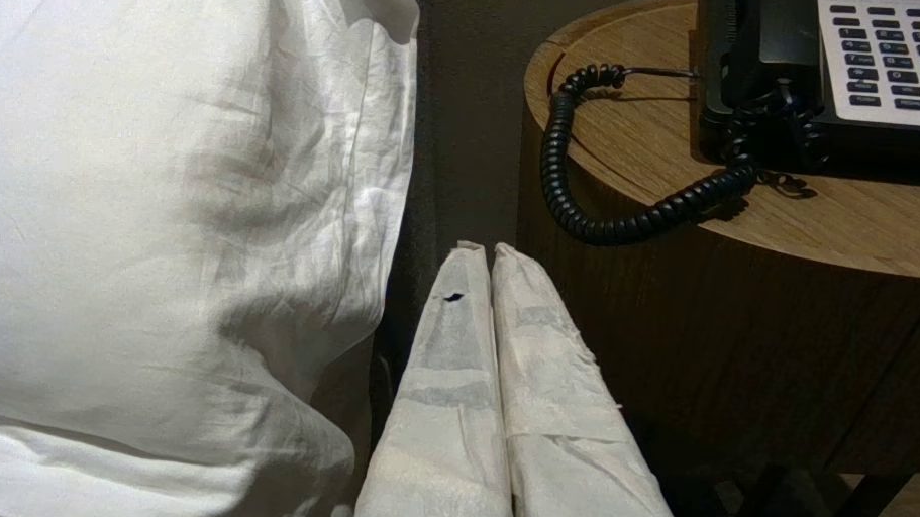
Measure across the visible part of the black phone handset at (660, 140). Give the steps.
Actual size ≈ 19.1 cm
Edge pixels: (558, 223), (816, 14)
Size in the image = sqrt((816 - 558)^2 + (223 - 14)^2) = 332 px
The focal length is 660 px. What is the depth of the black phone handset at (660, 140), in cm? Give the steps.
Distance = focal length * actual size / size in the image = 660 * 19.1 / 332 = 38.0 cm
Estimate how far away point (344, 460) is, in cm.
35.2
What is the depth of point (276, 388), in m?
0.297
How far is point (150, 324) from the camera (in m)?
0.263
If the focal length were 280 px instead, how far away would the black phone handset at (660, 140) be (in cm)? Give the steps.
Distance = focal length * actual size / size in the image = 280 * 19.1 / 332 = 16.1 cm
